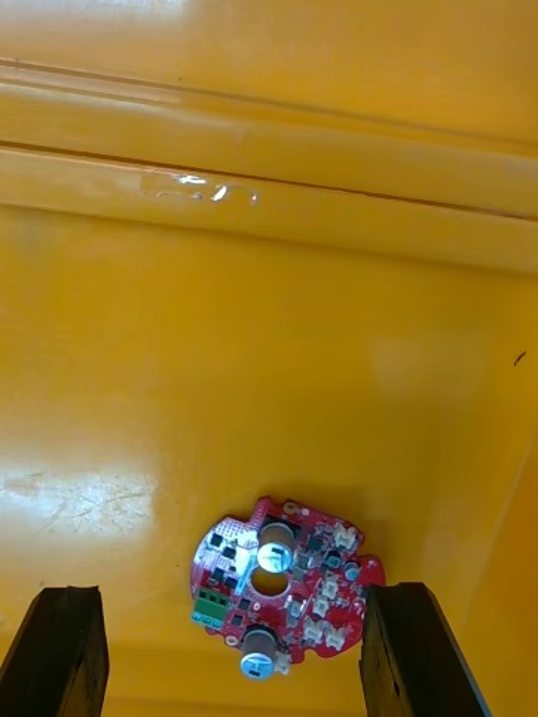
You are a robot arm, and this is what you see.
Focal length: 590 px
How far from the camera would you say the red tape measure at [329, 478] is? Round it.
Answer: No red tape measure in view, so I can't say.
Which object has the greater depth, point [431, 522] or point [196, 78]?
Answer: point [431, 522]
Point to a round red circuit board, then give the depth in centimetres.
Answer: [286, 583], 28 cm
